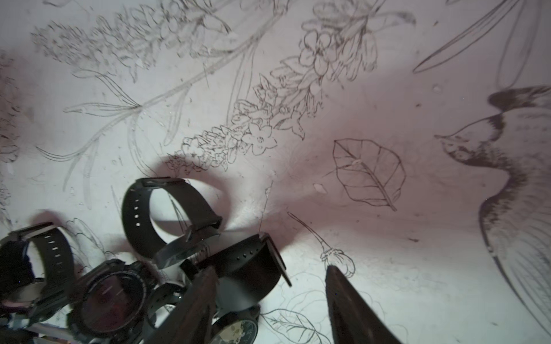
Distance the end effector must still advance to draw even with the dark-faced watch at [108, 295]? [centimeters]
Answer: About 2.8 cm.
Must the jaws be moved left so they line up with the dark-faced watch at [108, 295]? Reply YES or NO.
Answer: YES.
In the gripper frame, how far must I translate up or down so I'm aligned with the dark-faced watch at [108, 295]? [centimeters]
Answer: Down 5.8 cm.
